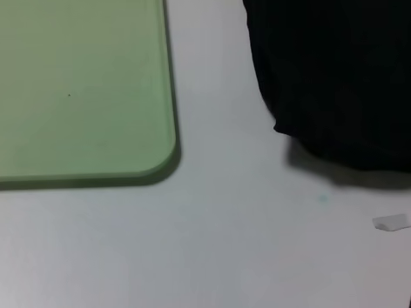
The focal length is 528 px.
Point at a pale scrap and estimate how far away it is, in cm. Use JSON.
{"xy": [391, 224], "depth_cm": 40.6}
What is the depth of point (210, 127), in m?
0.447
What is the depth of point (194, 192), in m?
0.414
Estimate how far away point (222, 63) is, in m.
0.484
